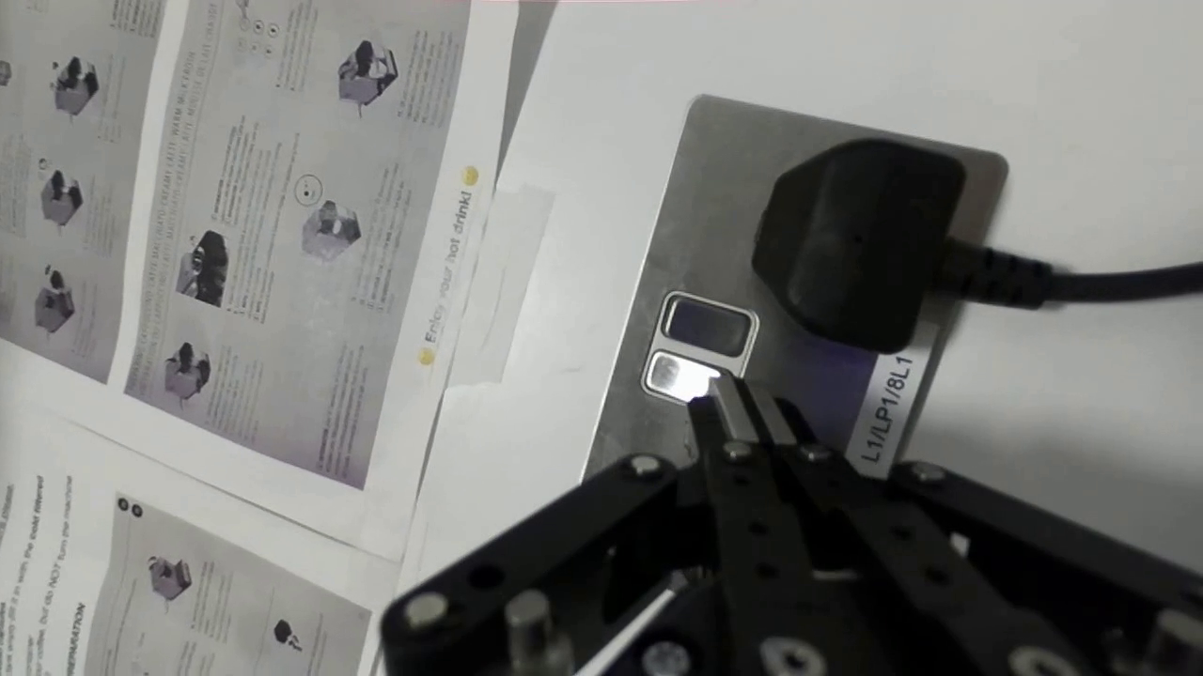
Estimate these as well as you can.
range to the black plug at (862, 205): 0.16 meters.
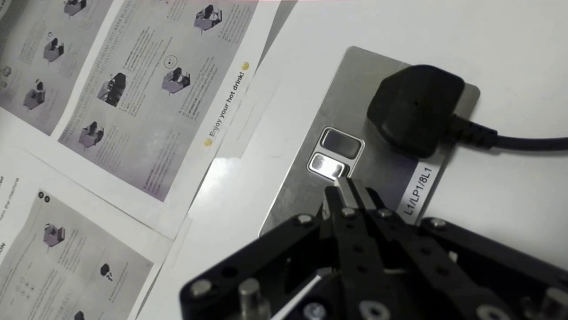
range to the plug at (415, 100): 0.17 meters.
